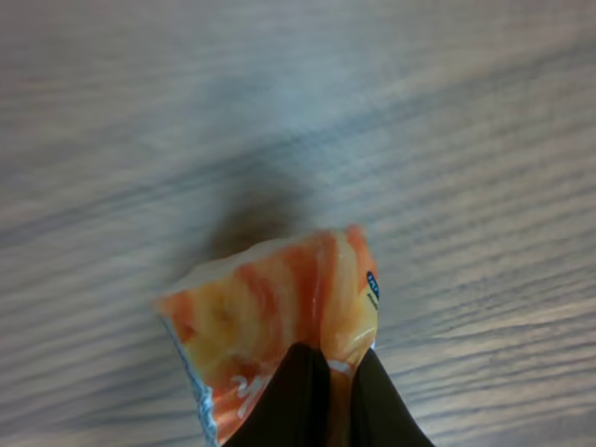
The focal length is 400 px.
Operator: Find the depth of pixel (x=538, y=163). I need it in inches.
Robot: 6.7
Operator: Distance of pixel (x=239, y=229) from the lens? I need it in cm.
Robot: 16.3
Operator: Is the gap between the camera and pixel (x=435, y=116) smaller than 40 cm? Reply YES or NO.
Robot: YES.
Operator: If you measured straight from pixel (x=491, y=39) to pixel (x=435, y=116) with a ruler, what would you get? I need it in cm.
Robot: 4.1
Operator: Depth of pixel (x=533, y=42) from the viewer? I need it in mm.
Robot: 166
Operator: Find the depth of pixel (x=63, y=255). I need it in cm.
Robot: 16.0
